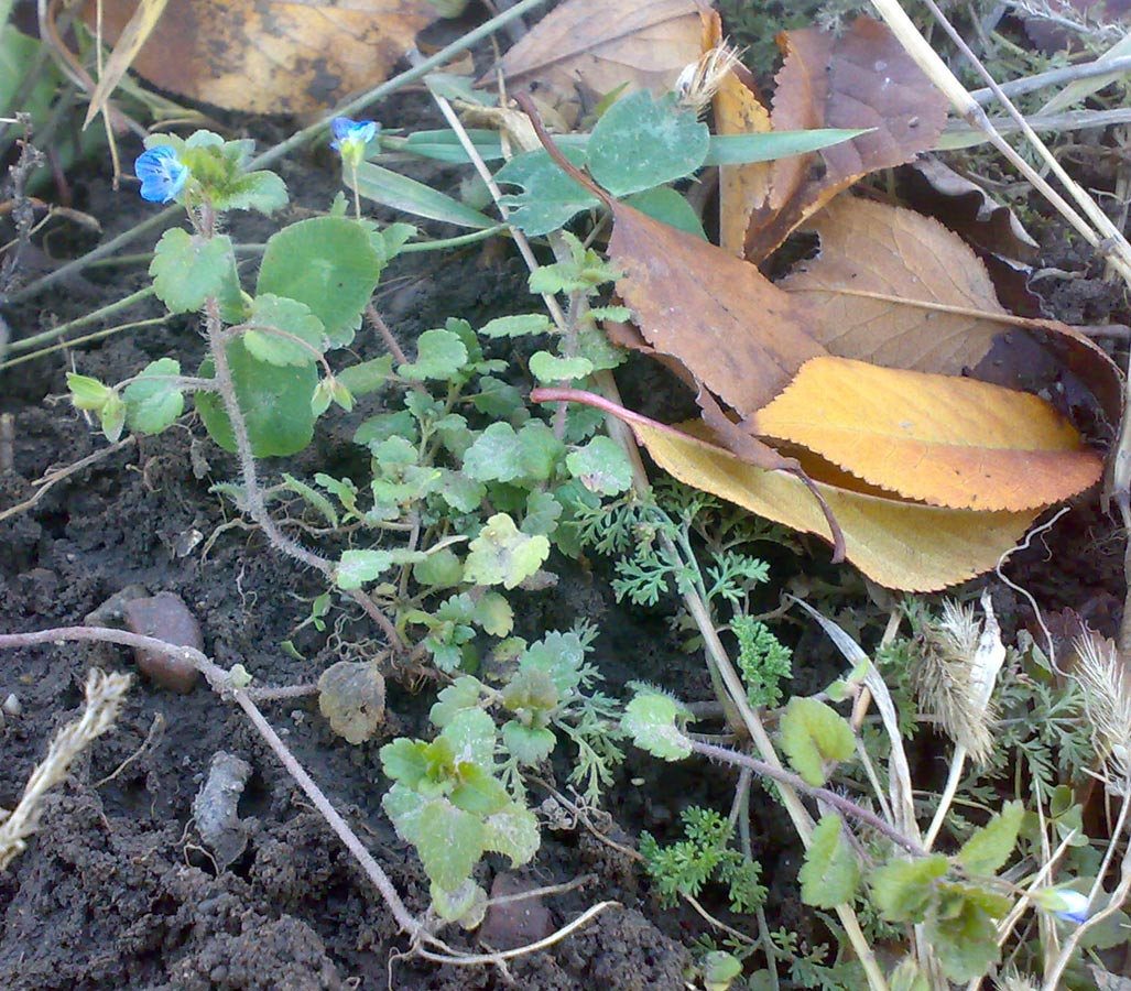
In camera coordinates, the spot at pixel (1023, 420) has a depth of 275 millimeters.
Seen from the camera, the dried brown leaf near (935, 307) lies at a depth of 283 millimeters.
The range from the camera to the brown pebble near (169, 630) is 261 millimeters.
